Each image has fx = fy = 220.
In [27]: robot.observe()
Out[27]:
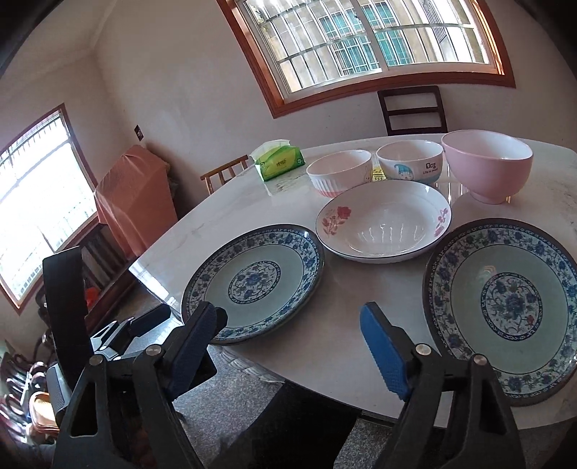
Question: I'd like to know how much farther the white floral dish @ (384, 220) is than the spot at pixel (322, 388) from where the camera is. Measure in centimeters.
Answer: 13.1 centimeters.

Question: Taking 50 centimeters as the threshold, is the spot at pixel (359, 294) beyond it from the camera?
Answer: No.

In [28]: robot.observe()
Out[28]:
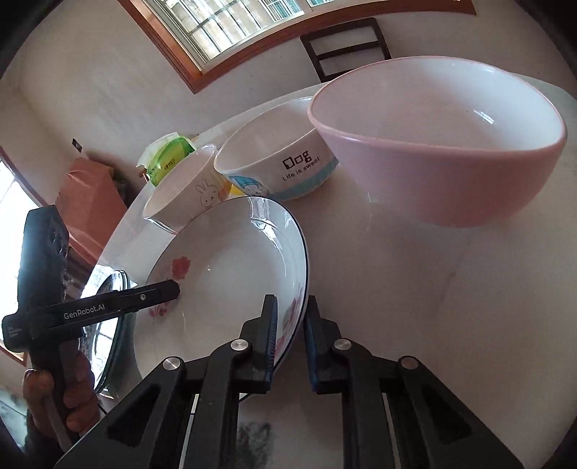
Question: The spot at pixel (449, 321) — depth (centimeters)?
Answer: 8.8 centimeters.

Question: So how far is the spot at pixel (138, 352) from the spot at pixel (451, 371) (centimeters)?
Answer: 21.5 centimeters.

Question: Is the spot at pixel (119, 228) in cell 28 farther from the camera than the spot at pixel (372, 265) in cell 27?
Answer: Yes.

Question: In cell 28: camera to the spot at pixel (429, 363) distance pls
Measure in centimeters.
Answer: 8.2 centimeters.

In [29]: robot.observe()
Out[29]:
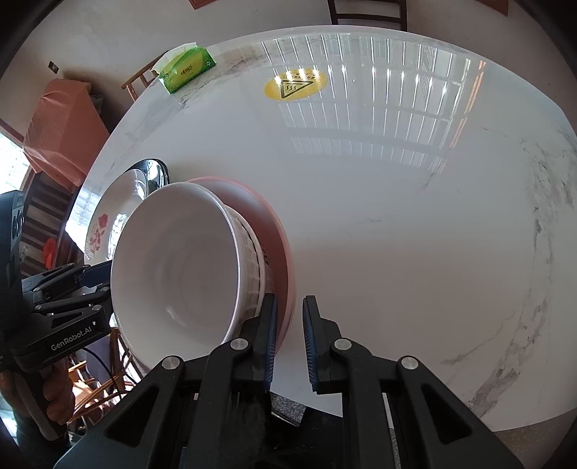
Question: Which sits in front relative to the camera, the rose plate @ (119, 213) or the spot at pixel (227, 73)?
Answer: The rose plate @ (119, 213).

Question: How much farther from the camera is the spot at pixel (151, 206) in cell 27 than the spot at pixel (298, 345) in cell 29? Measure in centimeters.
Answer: 175.2 centimeters.

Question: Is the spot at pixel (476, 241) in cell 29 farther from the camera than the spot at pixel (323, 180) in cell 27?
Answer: No.

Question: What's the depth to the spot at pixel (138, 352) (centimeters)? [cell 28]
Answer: 13.7 centimeters.

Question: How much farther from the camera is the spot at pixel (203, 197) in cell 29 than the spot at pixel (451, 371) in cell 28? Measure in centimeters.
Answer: 5.1 centimeters.

